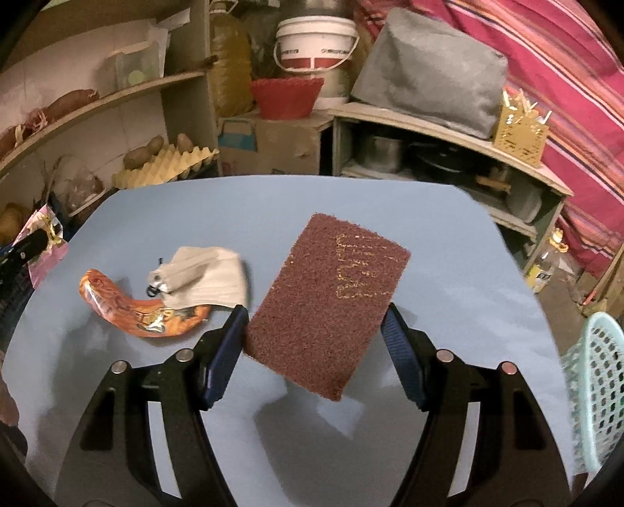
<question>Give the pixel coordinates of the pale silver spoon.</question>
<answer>I can't tell, because I don't see any pale silver spoon.</answer>
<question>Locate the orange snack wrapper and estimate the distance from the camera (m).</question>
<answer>(136, 308), 0.185 m</answer>
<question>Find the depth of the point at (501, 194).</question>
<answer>I'd say 0.651 m.</answer>
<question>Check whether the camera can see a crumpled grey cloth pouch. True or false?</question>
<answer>True</answer>
